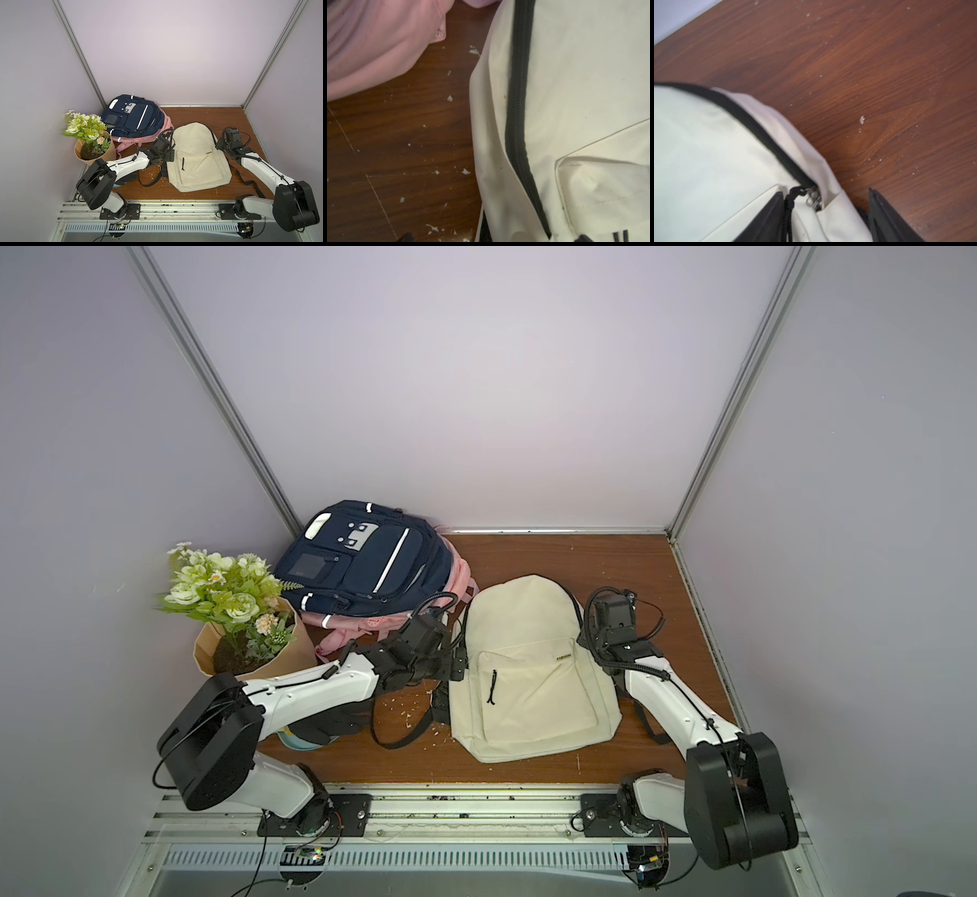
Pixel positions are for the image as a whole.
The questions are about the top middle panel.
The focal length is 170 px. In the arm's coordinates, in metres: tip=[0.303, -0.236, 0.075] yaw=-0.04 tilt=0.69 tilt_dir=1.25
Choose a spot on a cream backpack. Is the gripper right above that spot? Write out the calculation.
Cream backpack: pixel (615, 84)
Where the gripper would land: (477, 206)
Offset right in the image ≈ 0.115 m
Offset up in the image ≈ 0.100 m
Image right, in the arm's axes = (cos(yaw), sin(yaw)) = (cos(-0.04), sin(-0.04)) = (0.999, -0.040)
Image up, in the arm's axes = (-sin(yaw), cos(yaw)) = (0.040, 0.999)
Move = offset right * image right + offset up * image up = 0.115 * (0.999, -0.040) + 0.100 * (0.040, 0.999) = (0.119, 0.095) m
Goal = tip + move = (0.303, -0.236) + (0.119, 0.095) = (0.422, -0.141) m
Length of the move = sqrt(0.119^2 + 0.095^2) = 0.152 m
Lined up (within 0.02 m)? 0.152 >= 0.02, so no
